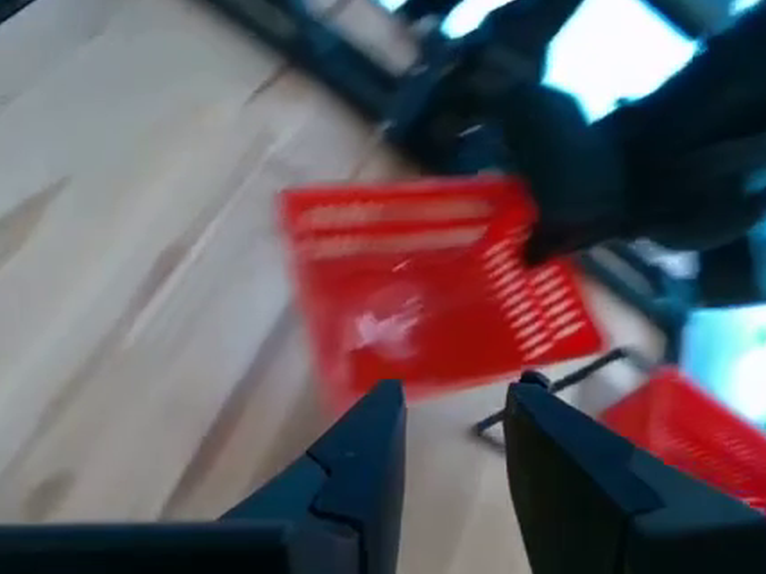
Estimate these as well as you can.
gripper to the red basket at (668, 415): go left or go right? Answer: right
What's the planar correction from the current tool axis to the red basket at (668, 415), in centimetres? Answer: 18.4 to the right / 17.0 down
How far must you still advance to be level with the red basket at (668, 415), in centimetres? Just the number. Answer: 27.1
